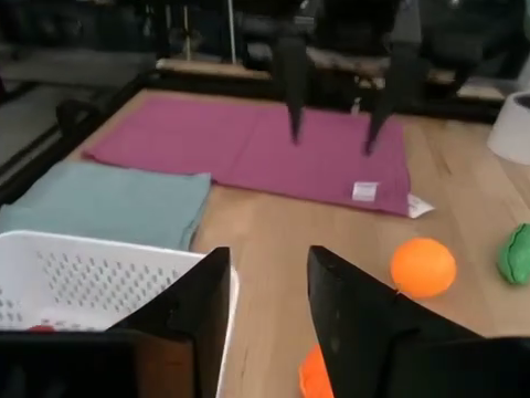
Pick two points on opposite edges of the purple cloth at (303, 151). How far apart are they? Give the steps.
Actual size: about 44.5 cm
Edges: (121, 122), (406, 168)
Apparent size = sqrt((406 - 121)^2 + (168 - 122)^2) = 289 px
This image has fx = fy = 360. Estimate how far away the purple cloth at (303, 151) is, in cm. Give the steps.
Depth = focal length * actual size / apparent size = 360 * 44.5 / 289 = 55.4 cm
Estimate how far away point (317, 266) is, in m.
0.09
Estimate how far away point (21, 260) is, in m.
0.28
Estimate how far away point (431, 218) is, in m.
0.42
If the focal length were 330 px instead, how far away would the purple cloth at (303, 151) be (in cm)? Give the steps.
Depth = focal length * actual size / apparent size = 330 * 44.5 / 289 = 50.8 cm
